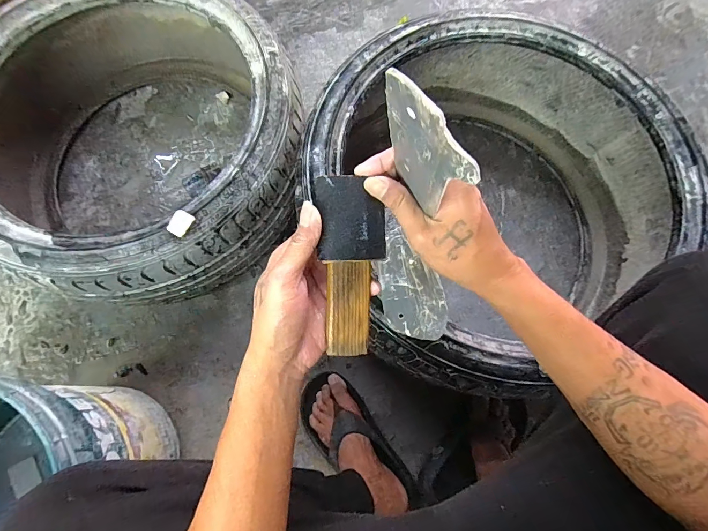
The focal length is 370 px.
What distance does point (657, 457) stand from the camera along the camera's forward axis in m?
0.27

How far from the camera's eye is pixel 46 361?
2.234 ft

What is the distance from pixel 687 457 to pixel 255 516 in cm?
30.5

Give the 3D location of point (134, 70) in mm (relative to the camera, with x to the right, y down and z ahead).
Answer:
(-509, -450, 829)

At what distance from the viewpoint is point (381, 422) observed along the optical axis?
2.244 feet

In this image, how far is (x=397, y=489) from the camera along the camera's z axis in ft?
1.90

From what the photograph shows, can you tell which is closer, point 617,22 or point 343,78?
point 343,78

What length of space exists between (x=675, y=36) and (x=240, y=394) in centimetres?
140.3

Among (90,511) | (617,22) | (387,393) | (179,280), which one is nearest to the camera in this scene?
(90,511)

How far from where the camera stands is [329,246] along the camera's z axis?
0.993 ft

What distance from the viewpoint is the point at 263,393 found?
28.7 centimetres

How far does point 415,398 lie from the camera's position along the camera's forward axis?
0.67 meters

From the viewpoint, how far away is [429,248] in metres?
0.28

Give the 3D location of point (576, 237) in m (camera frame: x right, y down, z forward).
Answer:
(0.462, -0.059, 0.788)

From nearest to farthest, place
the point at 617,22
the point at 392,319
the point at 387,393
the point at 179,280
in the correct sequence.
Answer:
the point at 392,319 → the point at 179,280 → the point at 387,393 → the point at 617,22

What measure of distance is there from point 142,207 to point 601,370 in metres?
0.83

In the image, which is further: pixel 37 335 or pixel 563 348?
pixel 37 335

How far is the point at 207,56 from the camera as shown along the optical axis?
85.7 centimetres

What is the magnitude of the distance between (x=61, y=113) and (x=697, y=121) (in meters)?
1.49

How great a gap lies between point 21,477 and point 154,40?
0.88 metres

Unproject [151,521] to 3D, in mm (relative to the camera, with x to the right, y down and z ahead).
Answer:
(-170, 214, 301)

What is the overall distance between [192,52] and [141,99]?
16.4 cm

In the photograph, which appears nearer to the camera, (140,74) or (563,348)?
(563,348)
